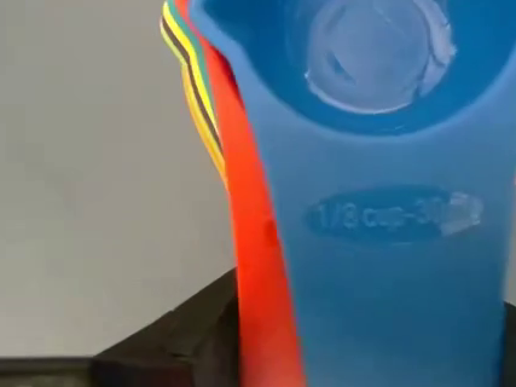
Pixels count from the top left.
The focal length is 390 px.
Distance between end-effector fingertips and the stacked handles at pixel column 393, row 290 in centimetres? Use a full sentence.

Measured from the fingertips, the stacked handles at pixel column 393, row 290 is 3.5cm away.

